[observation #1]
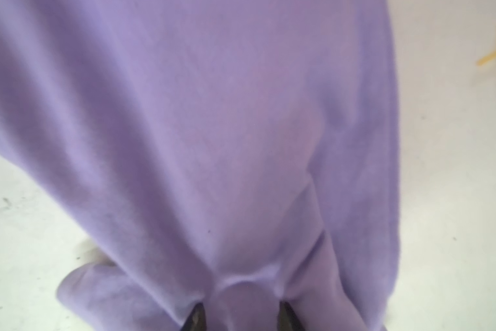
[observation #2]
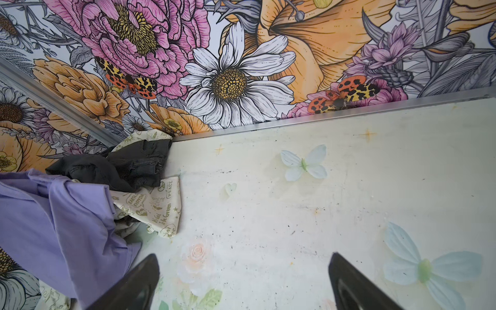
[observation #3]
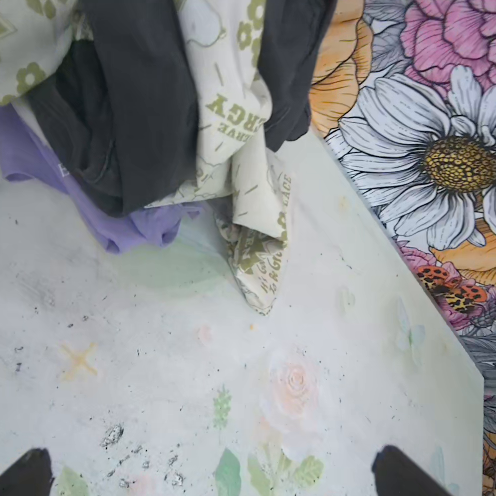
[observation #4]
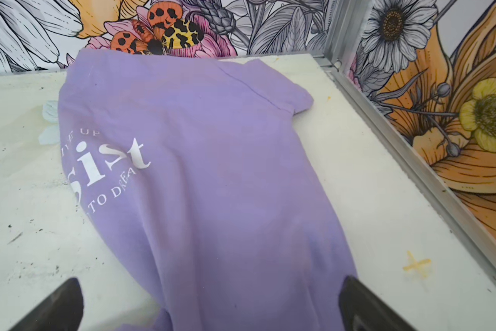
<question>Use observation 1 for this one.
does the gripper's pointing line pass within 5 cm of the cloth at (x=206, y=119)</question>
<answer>no</answer>
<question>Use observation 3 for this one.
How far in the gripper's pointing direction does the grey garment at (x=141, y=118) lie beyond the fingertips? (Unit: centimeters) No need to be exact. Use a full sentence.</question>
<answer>The gripper's remaining advance to be level with the grey garment at (x=141, y=118) is 17 cm.</answer>
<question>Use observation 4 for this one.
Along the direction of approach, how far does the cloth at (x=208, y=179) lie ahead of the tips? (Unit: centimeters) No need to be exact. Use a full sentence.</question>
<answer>Ignoring sideways offset, the cloth at (x=208, y=179) is ahead of the fingertips along the tool axis by 13 cm.</answer>
